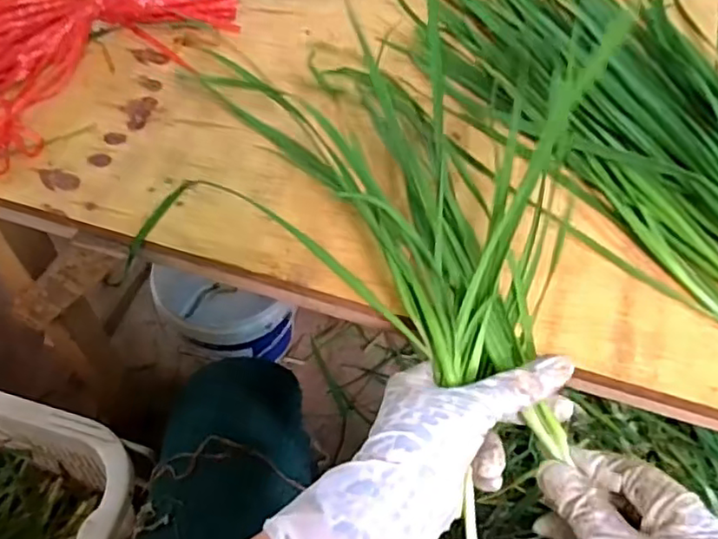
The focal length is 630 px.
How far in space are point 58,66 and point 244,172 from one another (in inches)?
8.62

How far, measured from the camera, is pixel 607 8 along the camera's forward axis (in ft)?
2.076

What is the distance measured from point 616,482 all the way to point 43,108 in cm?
51.6

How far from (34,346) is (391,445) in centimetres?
98.4

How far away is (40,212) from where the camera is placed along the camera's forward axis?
473 millimetres

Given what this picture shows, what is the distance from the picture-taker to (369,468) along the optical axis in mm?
306

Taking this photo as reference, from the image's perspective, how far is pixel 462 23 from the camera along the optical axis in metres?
0.615

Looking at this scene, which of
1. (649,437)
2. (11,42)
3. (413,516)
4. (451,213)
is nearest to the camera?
(413,516)

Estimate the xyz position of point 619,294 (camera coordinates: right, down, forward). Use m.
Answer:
(0.169, 0.019, 0.443)

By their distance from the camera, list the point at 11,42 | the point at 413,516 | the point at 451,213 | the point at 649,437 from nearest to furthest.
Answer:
the point at 413,516 → the point at 451,213 → the point at 11,42 → the point at 649,437

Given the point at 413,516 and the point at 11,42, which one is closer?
the point at 413,516

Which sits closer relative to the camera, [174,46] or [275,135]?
[275,135]

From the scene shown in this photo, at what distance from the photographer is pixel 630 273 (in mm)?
456

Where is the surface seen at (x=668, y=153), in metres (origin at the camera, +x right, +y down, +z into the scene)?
(0.218, -0.080, 0.498)

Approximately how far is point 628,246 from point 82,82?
1.536ft

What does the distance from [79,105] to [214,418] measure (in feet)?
0.979

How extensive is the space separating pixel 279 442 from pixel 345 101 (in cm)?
29.1

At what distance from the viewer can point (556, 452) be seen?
343mm

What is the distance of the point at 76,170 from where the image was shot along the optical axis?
0.495 metres

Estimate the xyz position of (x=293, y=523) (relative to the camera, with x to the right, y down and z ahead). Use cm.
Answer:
(-3.2, 12.5, 29.5)

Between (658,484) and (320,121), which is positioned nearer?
(658,484)

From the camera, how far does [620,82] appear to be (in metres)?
0.546

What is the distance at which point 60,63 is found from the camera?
55.8 centimetres
